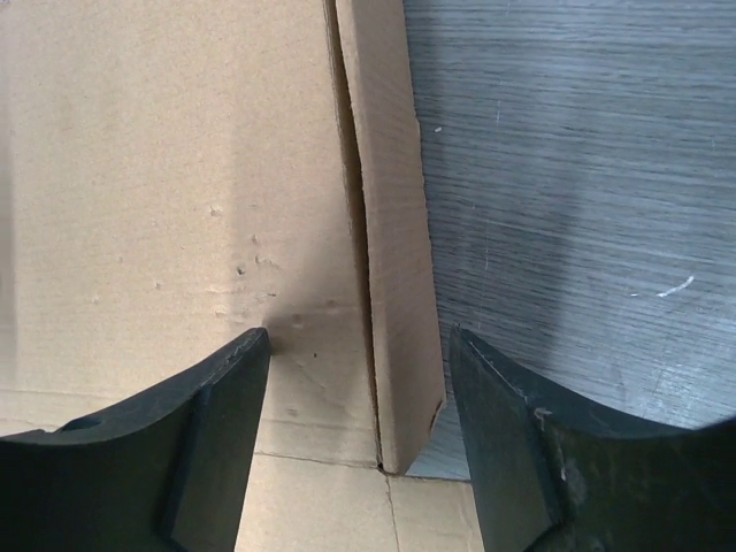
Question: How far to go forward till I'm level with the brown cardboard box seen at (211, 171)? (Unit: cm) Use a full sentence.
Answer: Along where the gripper points, the separation between its tips and the brown cardboard box seen at (211, 171) is 4 centimeters.

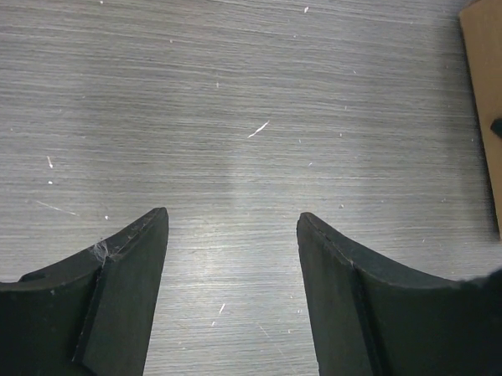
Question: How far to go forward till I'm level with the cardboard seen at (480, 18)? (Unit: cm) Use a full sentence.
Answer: Along where the gripper points, the separation between its tips and the cardboard seen at (480, 18) is 23 centimeters.

